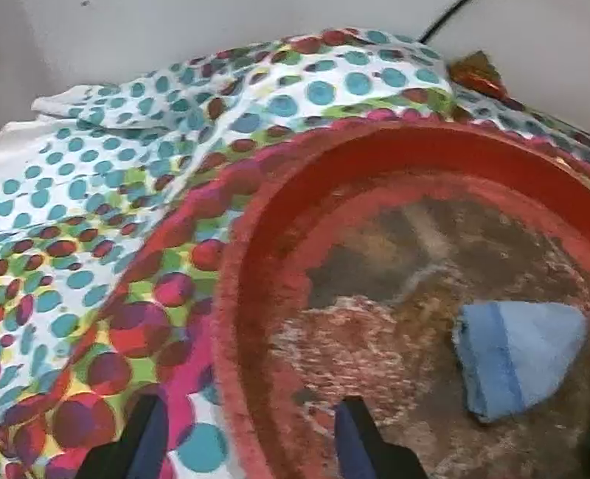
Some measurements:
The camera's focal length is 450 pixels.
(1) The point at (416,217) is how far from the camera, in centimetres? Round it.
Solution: About 30 centimetres.
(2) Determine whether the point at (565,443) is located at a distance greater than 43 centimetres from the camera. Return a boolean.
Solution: False
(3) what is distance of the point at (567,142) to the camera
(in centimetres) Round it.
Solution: Its depth is about 40 centimetres.
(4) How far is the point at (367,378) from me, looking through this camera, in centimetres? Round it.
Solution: I'd say 22 centimetres.
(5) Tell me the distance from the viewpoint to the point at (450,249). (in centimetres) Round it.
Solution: Roughly 28 centimetres from the viewpoint.
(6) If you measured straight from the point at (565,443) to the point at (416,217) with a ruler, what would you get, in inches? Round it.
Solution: 7 inches
